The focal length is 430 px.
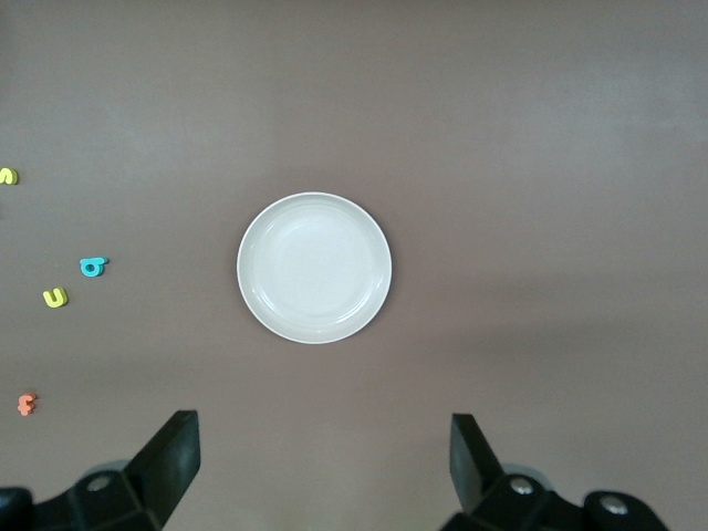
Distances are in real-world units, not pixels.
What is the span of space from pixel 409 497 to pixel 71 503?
0.624 metres

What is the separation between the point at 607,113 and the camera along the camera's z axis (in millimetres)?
550

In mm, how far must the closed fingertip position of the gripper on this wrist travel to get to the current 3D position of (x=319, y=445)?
499

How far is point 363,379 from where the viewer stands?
604 mm

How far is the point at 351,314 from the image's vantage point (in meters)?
0.579

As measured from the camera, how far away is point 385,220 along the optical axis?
56.7 centimetres

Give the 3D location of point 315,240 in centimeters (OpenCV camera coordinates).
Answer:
(-5.4, -3.5, 56.5)

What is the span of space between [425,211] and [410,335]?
17.1 cm

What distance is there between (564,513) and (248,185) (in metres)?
0.520

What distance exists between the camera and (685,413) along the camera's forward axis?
0.621 metres

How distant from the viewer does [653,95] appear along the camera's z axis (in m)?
0.548

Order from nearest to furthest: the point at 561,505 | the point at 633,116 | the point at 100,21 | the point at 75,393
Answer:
the point at 561,505 < the point at 100,21 < the point at 633,116 < the point at 75,393

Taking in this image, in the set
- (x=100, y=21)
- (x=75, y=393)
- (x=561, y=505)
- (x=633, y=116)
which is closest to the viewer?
(x=561, y=505)

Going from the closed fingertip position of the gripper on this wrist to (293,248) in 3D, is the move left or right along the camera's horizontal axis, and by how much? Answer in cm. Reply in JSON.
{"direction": "left", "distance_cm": 7.2}

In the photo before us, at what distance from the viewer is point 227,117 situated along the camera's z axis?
540mm

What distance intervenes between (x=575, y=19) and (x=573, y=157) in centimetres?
16.9

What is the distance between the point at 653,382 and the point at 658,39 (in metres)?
0.463

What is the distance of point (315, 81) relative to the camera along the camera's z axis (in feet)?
1.756

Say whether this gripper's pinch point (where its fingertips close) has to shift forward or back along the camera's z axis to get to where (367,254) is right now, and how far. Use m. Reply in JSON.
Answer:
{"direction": "forward", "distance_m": 0.403}

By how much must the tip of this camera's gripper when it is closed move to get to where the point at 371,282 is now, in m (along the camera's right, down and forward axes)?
(0.030, -0.039, 0.407)

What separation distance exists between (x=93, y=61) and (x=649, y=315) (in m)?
0.809

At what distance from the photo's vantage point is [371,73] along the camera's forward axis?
53.5 cm

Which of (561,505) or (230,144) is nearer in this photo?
(561,505)

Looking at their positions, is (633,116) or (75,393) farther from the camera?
(75,393)

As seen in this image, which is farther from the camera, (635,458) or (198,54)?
(635,458)

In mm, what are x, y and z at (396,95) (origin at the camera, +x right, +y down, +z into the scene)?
(50, -217, 541)

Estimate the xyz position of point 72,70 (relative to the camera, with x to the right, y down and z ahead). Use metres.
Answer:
(-0.353, -0.244, 0.526)
